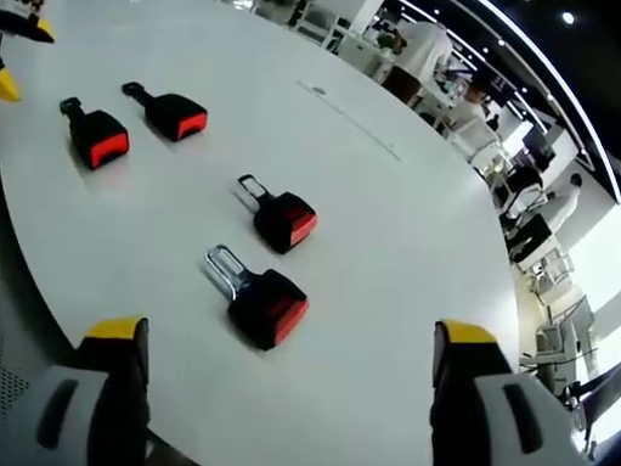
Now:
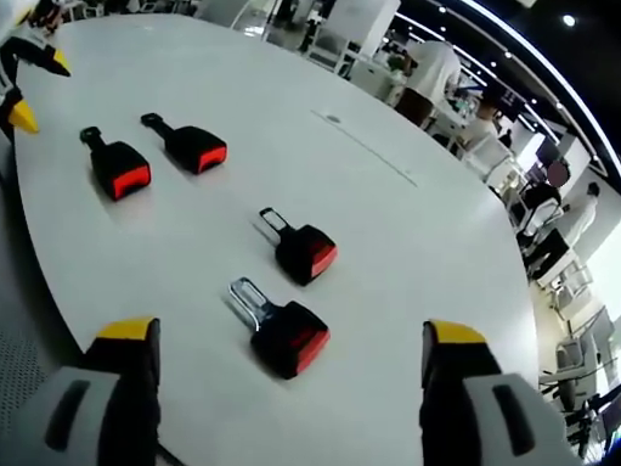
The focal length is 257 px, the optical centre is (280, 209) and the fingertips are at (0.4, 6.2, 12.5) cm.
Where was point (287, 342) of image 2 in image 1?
[265, 312]
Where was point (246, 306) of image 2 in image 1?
[222, 274]
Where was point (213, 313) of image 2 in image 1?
[189, 282]
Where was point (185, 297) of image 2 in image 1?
[161, 266]
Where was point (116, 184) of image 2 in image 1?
[93, 153]
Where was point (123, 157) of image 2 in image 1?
[102, 126]
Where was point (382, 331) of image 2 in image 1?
[362, 303]
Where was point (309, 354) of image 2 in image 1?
[287, 324]
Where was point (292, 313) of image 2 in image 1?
[270, 281]
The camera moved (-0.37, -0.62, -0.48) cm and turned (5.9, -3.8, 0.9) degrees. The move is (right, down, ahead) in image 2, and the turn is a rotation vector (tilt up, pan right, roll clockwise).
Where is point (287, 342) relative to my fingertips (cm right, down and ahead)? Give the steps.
Match in image 1: (265, 312)
Lens distortion: too large to triangulate
Depth: about 17.0 cm
Right of the camera: about 0.6 cm
Down from the camera: about 9.7 cm
Offset = (right, down, depth) - fingertips = (0.6, 9.7, 17.0) - (0.4, 6.2, 12.5) = (0.2, 3.5, 4.5) cm
Between the fingers? no
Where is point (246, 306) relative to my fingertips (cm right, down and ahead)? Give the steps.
Match in image 1: (222, 274)
Lens distortion: small
Without the rotation = (222, 274) rotated by (-5.9, 3.8, -0.9) degrees = (239, 303)
Shift in x = 239 - 246 = -7 px, too small to triangulate
Depth: about 20.0 cm
Right of the camera: about -2.8 cm
Down from the camera: about 7.9 cm
Offset = (right, down, depth) - fingertips = (-2.8, 7.9, 20.0) - (0.4, 6.2, 12.5) = (-3.2, 1.7, 7.5) cm
Between the fingers? no
